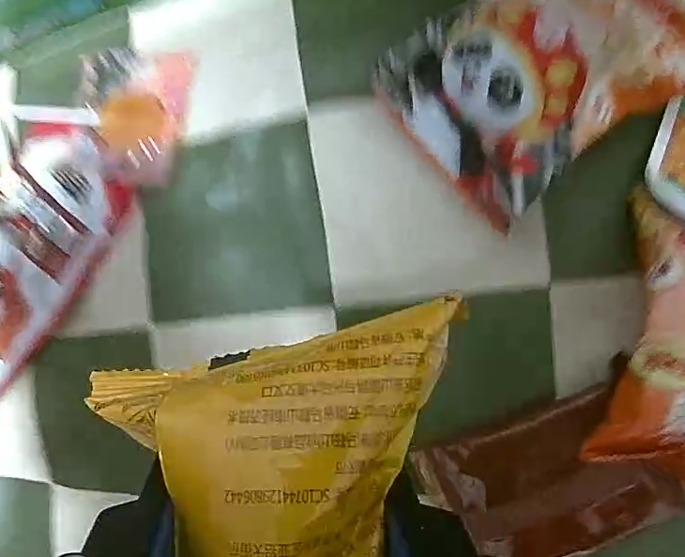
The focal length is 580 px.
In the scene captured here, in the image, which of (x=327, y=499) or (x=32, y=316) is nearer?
(x=327, y=499)

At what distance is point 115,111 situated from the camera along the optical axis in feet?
0.68

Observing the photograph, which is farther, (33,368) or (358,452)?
(33,368)

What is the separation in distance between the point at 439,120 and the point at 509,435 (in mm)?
99

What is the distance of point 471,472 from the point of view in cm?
17.3

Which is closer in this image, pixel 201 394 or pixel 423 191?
pixel 201 394

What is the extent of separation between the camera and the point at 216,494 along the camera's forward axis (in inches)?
3.62

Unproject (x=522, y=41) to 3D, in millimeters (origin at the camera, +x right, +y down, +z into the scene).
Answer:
(58, -75, 168)

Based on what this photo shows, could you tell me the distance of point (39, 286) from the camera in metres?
0.22

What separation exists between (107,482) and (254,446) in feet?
0.51

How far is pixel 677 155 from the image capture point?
0.511ft

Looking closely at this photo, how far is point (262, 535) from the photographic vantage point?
90 mm

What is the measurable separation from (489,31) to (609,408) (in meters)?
0.12

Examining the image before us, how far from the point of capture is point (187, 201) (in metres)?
0.20

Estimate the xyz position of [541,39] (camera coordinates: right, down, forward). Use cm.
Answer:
(6.4, -7.5, 16.6)

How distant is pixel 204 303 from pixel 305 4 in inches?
4.38

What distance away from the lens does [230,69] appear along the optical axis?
0.639 feet
